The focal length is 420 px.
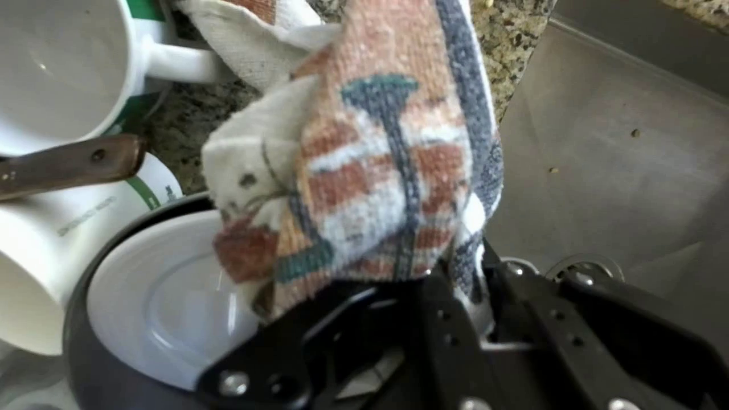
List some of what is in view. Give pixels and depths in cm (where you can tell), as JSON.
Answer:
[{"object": "dark pot", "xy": [108, 364]}, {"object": "wooden handle", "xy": [74, 165], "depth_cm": 18.8}, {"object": "towel", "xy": [387, 153]}]

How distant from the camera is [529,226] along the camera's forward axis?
1.688ft

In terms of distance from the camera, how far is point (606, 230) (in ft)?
1.713

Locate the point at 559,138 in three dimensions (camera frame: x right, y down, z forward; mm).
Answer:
(219, -77, 479)

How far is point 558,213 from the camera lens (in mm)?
511

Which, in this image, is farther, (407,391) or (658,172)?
(658,172)

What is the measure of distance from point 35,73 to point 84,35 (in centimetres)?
3.7

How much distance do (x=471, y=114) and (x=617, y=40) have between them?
40.1 cm

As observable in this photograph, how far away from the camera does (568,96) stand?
0.462 m

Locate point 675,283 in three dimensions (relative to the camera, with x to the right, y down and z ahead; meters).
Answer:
(0.406, 0.102, 0.552)

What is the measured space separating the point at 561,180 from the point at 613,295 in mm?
422

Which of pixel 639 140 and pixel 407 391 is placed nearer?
pixel 407 391

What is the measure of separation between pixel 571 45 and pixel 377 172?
1.409 ft

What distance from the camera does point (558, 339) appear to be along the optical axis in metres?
0.089

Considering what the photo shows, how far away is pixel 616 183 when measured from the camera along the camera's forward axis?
1.646 feet

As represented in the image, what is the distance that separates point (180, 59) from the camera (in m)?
0.208

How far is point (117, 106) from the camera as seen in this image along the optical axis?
0.662 ft

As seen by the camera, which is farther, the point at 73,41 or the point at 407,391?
the point at 73,41
